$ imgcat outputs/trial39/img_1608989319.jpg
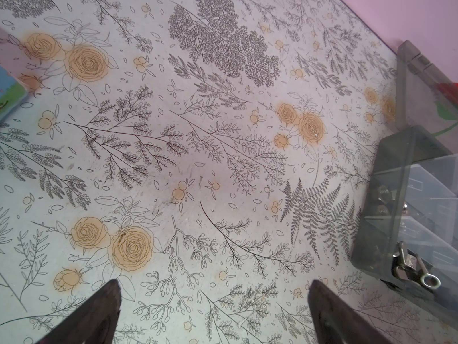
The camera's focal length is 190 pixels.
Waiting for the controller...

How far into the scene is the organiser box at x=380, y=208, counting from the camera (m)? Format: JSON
{"answer_m": 0.260}
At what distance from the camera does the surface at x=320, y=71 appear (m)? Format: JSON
{"answer_m": 0.310}
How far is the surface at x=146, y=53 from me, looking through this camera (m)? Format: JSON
{"answer_m": 0.220}
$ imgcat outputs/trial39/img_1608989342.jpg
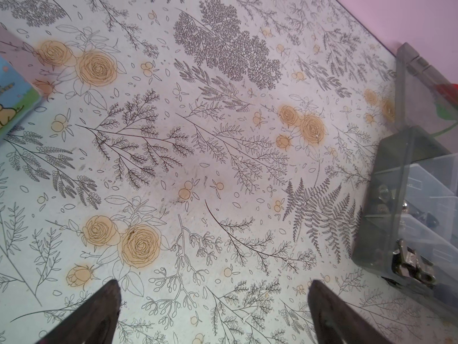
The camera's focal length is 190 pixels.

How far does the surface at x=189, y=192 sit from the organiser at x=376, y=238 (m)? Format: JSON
{"answer_m": 0.238}
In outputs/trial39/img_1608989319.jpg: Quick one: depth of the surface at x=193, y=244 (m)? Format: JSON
{"answer_m": 0.199}
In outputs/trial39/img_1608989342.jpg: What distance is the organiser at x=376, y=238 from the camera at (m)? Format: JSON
{"answer_m": 0.250}
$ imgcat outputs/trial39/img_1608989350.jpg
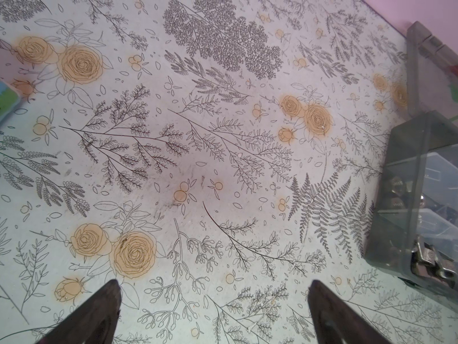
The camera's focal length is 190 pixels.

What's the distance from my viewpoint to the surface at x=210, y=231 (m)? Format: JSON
{"answer_m": 0.198}
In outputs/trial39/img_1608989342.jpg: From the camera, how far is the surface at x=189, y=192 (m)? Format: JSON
{"answer_m": 0.213}
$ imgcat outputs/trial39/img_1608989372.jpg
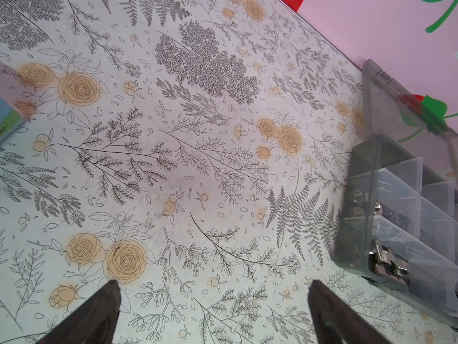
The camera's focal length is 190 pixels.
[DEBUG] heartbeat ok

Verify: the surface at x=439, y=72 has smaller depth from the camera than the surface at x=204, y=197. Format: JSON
{"answer": false}
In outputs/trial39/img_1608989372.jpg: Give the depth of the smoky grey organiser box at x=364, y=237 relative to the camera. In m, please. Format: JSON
{"answer_m": 0.251}
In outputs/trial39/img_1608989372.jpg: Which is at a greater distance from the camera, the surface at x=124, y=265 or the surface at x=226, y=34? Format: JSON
{"answer": "surface at x=226, y=34"}
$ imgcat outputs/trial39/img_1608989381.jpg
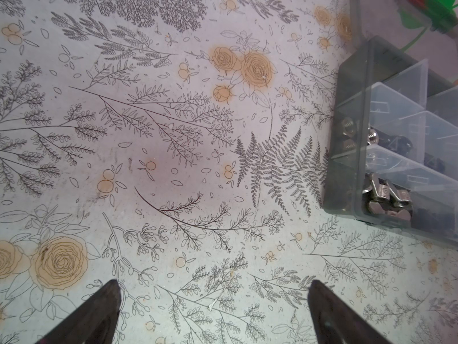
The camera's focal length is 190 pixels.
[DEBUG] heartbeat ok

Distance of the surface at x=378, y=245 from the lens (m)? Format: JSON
{"answer_m": 0.266}
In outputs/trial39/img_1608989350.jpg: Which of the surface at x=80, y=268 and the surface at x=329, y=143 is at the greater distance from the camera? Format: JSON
{"answer": "surface at x=329, y=143"}
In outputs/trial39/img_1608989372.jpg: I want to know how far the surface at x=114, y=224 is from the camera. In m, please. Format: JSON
{"answer_m": 0.190}
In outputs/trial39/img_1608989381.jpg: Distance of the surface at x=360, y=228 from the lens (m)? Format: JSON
{"answer_m": 0.260}
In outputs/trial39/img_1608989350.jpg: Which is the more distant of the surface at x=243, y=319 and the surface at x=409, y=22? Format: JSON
{"answer": "surface at x=409, y=22"}
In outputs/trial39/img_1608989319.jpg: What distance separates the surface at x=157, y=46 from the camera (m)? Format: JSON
{"answer_m": 0.226}
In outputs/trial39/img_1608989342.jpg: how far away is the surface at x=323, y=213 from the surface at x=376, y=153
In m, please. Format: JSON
{"answer_m": 0.143}
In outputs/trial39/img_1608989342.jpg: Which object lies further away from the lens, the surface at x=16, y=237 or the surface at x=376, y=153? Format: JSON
{"answer": "surface at x=376, y=153"}
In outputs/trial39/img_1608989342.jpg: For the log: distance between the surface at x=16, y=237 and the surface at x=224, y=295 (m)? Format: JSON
{"answer_m": 0.202}
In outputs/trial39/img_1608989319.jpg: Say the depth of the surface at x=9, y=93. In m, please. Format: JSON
{"answer_m": 0.150}
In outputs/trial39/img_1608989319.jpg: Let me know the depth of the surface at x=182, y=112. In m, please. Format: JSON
{"answer_m": 0.221}
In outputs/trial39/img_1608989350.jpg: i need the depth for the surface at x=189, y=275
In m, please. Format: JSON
{"answer_m": 0.183}
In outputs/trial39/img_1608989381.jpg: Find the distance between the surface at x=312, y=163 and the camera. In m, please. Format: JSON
{"answer_m": 0.248}
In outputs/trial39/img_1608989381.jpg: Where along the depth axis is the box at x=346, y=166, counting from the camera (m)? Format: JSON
{"answer_m": 0.222}
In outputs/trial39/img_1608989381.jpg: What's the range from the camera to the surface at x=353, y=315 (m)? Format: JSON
{"answer_m": 0.074}
